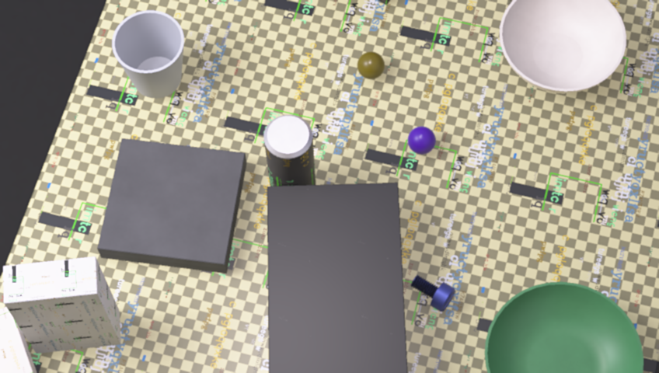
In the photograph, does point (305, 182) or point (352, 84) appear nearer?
point (305, 182)

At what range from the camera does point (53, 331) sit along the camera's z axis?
1562 millimetres

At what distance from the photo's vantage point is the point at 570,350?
5.274 ft

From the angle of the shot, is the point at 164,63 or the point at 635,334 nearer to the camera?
the point at 635,334

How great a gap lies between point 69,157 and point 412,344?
18.13 inches

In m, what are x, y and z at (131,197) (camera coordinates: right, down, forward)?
(-0.225, 0.013, 1.665)

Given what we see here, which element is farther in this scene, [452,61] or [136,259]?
[452,61]

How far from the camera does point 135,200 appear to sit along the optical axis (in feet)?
5.460

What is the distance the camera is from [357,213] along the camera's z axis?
161.8cm

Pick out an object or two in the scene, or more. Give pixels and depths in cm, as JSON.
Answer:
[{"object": "ball", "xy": [421, 140], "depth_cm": 168.7}, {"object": "can", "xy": [290, 151], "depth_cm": 157.0}]

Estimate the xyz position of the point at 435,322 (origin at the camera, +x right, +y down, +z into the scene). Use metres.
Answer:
(0.118, 0.152, 1.628)

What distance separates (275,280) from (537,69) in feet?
1.394

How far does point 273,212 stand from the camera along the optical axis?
5.316ft

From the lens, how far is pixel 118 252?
1.644 meters

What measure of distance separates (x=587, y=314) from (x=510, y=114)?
265 millimetres

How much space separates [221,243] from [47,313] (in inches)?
8.82

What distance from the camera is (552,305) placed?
1617 mm

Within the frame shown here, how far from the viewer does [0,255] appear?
232.6cm
